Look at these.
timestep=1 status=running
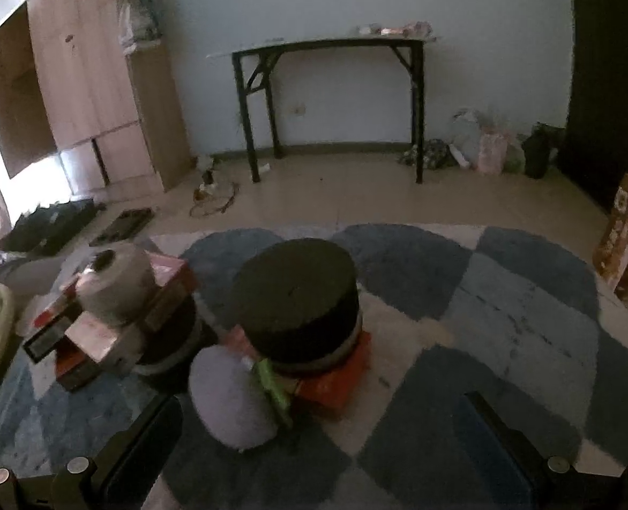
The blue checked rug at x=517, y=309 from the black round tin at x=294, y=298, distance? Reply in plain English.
My estimate is 0.207 m.
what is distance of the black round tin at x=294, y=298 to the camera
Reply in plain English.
That's 0.193 m.
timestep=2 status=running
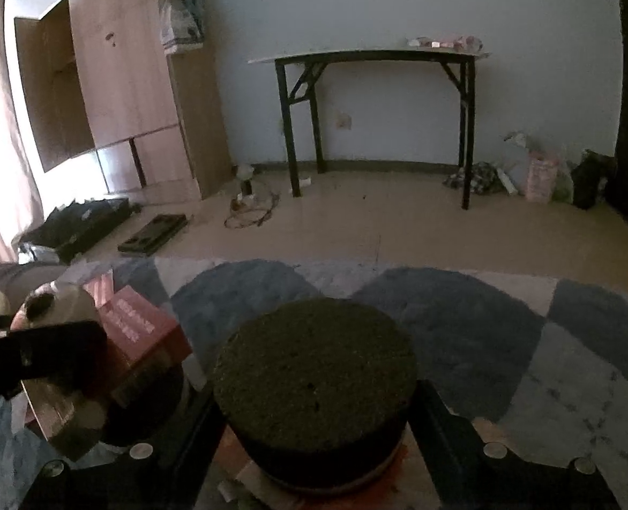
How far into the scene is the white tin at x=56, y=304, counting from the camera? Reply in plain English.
0.123 m or so.
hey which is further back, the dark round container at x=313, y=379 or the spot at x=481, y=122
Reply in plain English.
Probably the spot at x=481, y=122.
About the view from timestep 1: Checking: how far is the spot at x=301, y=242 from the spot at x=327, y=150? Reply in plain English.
~1.981 m
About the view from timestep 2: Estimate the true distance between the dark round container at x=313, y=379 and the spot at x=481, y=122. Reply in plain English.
Around 2.046 m, point to point.
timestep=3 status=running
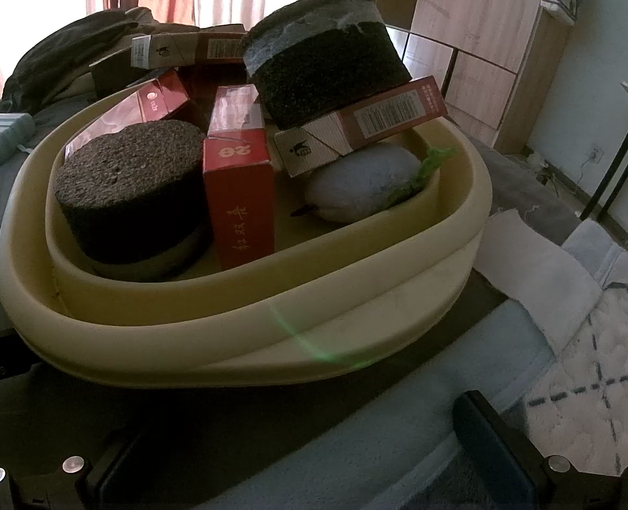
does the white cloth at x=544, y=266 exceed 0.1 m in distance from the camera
Yes
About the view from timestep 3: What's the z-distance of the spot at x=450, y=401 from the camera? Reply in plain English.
0.096 m from the camera.
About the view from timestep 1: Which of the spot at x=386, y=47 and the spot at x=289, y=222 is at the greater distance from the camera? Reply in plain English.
The spot at x=386, y=47 is deeper.
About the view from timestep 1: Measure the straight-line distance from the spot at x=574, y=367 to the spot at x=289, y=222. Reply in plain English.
My estimate is 1.297 m.
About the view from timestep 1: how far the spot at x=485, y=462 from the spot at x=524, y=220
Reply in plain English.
Estimated: 1.596 m.
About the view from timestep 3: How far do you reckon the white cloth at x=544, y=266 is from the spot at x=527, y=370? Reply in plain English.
Approximately 0.071 m.
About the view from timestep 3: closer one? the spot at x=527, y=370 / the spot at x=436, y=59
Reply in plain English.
The spot at x=527, y=370 is closest.
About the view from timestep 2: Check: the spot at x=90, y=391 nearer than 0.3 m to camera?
Yes
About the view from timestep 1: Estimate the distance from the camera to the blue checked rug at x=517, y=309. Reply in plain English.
Roughly 0.258 m from the viewpoint.
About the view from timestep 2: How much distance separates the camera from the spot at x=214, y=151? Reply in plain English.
Somewhere near 1.974 m.
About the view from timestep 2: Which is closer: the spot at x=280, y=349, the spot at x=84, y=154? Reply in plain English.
the spot at x=280, y=349
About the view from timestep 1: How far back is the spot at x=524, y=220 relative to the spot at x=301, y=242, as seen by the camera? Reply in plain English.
About 1.111 m.
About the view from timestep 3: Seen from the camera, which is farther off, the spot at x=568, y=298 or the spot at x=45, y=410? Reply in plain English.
It's the spot at x=568, y=298.
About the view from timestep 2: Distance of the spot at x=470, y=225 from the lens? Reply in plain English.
The spot at x=470, y=225 sits about 1.378 m away.
